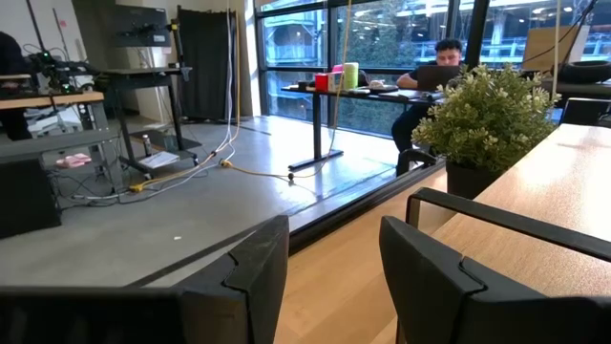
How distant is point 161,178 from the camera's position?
9.410 ft

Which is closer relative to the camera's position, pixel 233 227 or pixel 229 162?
pixel 233 227

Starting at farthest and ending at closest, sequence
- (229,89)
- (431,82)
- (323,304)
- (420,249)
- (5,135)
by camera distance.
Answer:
(229,89), (5,135), (431,82), (323,304), (420,249)

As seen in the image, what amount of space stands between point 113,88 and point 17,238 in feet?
4.682

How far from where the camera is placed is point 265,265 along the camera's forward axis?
0.069 metres

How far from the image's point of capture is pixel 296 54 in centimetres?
418.5

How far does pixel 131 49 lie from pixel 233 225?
2.239 metres

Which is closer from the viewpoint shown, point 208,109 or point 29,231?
point 29,231

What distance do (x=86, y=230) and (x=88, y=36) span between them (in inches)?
103.73

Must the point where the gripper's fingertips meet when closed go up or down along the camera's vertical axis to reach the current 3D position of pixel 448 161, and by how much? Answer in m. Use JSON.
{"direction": "up", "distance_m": 0.040}

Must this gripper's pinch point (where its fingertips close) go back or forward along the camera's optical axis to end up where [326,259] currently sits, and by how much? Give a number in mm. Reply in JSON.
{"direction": "forward", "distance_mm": 266}

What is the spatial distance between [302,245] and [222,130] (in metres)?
4.273

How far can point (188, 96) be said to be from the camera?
485.0 centimetres

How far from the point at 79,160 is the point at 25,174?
0.615 m

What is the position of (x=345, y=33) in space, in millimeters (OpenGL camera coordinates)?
(415, 1599, -3491)

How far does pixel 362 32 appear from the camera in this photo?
3535mm

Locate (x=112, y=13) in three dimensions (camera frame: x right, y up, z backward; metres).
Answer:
(-1.614, 1.324, -2.513)

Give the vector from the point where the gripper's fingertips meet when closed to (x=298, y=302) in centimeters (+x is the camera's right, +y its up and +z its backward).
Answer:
(-2.0, -11.0, -20.3)

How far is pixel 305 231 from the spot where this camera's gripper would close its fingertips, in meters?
0.306

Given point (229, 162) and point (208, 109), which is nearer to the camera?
point (229, 162)

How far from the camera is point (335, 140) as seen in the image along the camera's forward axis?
12.442ft

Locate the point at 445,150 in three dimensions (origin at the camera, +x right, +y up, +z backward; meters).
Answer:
(0.215, 0.039, -0.485)

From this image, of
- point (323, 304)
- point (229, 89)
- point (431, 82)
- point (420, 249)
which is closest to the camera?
point (420, 249)

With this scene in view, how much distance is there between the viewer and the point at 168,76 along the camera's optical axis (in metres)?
3.094

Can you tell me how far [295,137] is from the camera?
13.367 feet

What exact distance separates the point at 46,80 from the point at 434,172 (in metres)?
3.075

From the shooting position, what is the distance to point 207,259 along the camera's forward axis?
177.0 centimetres
